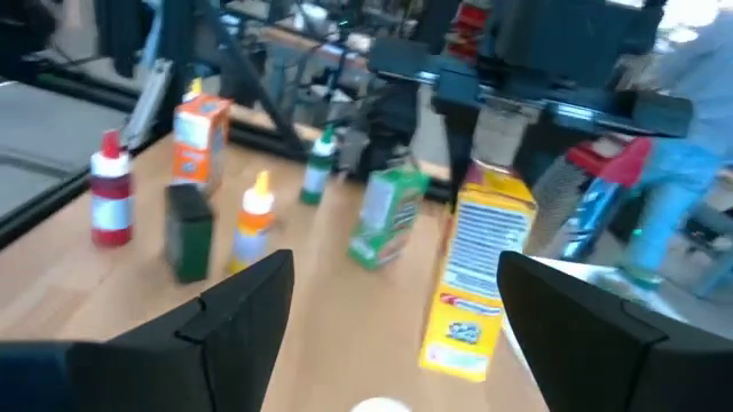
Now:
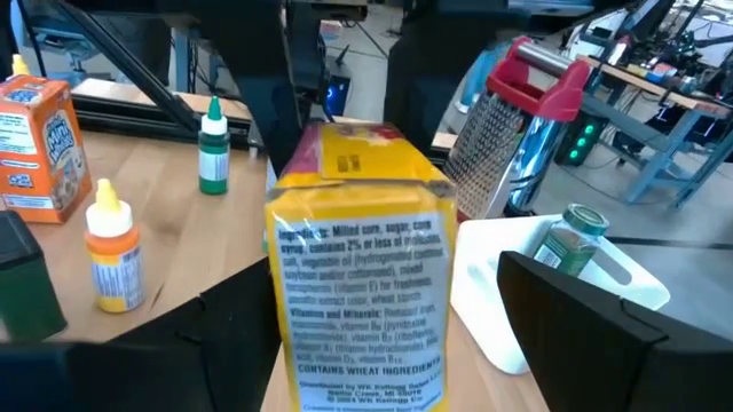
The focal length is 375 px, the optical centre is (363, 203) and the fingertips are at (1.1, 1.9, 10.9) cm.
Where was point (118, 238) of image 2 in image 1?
[259, 217]
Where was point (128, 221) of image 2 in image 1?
[270, 205]
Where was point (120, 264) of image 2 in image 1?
[255, 237]
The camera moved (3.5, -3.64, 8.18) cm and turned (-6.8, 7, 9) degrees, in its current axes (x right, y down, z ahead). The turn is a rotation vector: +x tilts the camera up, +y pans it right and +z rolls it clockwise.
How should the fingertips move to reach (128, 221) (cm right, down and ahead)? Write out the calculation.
Same point in image 1: (270, 205)
Lens distortion: small
Without the rotation = (270, 205) rotated by (6.8, -7, -9) degrees = (217, 179)
Parallax in x = 217 - 128 = 89 px
Pixels from centre = 217 - 363 = -146 px
Depth = (focal length * move right - pixels from centre * move ahead) / parallax = (375 * 3.5 - (-146) * 8.18) / 89 = (1312.5 - (-1194.28)) / 89 = 2506.78 / 89 = 28.2 cm
Right of the camera ~ -17.9 cm
Down from the camera ~ 1.3 cm
From the fingertips = (right, down, depth) - fingertips = (-17.9, 1.3, 28.2) - (1.1, 1.9, 10.9) = (-19.0, -0.6, 17.3) cm
Is that point where the fingertips would close? no
